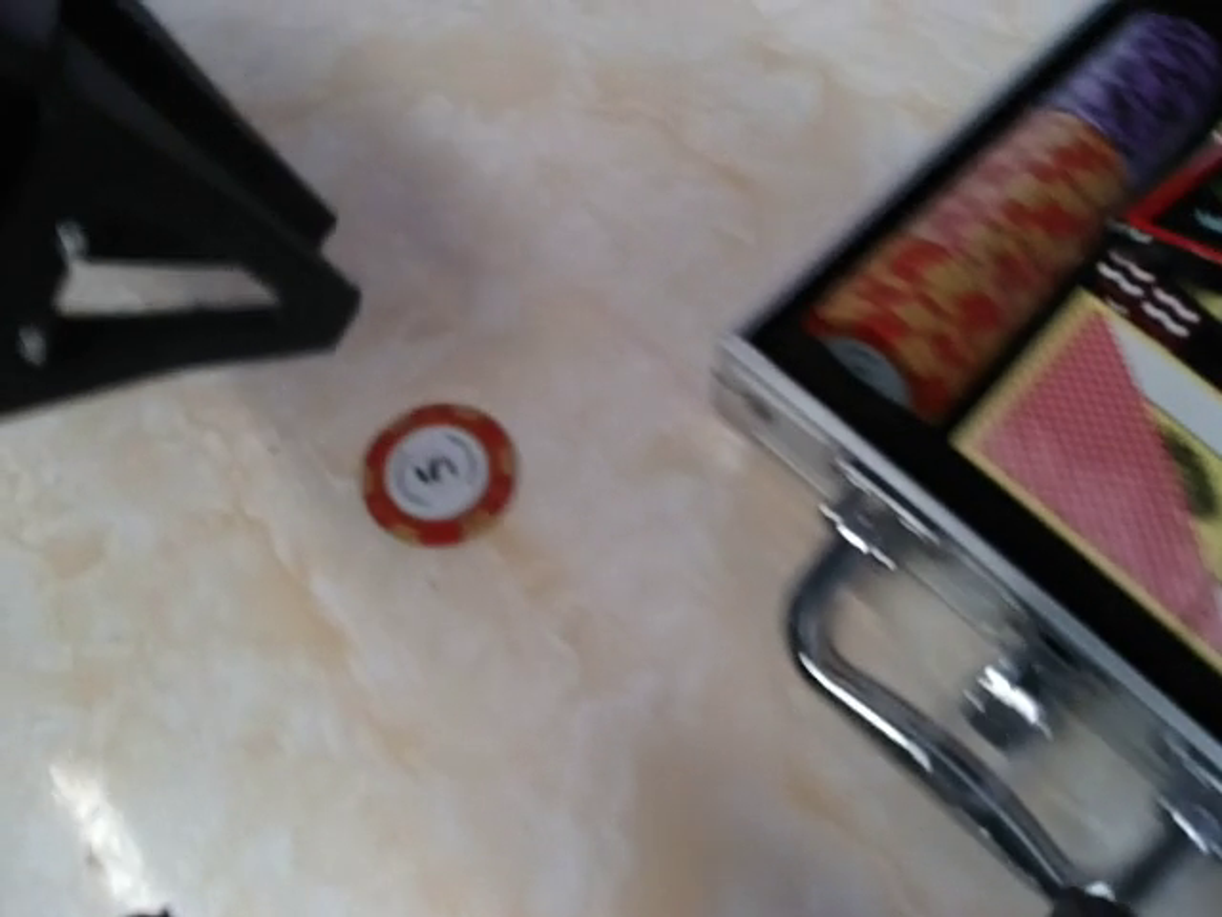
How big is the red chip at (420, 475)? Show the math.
Physical span ~ 4.0 cm
Opposite edges: (365, 475), (516, 475)
Span in the image = 516 - 365 = 151 px
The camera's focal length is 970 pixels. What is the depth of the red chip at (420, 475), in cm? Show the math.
Distance from the camera = focal length * physical span / span in the image = 970 * 4.0 / 151 = 25.7 cm
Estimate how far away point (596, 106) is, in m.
0.308
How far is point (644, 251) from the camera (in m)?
0.280
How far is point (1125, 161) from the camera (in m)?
0.242
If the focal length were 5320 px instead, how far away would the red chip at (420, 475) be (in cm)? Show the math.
Distance from the camera = focal length * physical span / span in the image = 5320 * 4.0 / 151 = 140.9 cm
